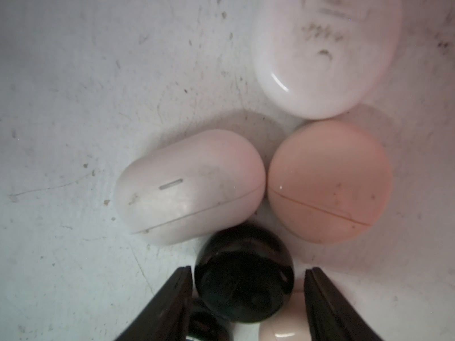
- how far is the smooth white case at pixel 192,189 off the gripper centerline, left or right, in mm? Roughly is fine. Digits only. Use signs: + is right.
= -24
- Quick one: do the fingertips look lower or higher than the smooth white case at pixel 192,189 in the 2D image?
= lower
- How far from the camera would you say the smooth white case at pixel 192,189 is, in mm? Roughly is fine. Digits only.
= 74
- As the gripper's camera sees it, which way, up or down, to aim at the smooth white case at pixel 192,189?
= up
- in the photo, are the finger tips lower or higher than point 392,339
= higher
